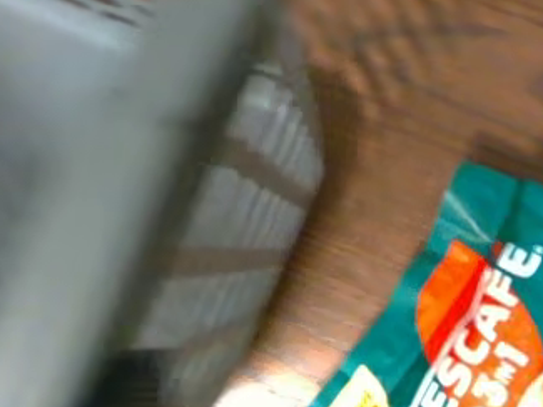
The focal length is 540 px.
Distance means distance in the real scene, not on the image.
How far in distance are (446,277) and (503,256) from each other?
1.79 inches

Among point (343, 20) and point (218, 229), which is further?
point (343, 20)

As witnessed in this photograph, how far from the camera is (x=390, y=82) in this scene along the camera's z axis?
0.37 metres

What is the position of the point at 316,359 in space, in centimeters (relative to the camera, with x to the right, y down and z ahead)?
(3.1, 10.3, 35.8)

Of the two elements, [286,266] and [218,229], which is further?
[286,266]

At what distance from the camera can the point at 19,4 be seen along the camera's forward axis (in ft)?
1.35

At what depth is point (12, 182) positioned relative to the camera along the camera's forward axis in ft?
1.29

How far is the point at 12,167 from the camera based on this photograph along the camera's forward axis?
1.299ft

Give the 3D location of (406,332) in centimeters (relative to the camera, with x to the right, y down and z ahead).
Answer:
(8.2, 7.9, 32.1)

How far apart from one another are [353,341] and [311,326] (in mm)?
29

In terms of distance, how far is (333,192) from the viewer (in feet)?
1.21

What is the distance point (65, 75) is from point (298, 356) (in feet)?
0.81

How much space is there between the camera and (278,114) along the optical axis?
21.4 cm

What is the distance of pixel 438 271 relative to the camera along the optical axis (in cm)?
32.2

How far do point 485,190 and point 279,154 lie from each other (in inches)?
5.58

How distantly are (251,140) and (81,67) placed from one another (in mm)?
241

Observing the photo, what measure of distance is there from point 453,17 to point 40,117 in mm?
291

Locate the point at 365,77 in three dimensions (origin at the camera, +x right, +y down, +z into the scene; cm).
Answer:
(6.6, -8.9, 37.5)

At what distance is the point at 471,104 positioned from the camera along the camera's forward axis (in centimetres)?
35.1

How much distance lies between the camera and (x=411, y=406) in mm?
293

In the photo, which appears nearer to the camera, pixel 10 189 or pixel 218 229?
pixel 218 229
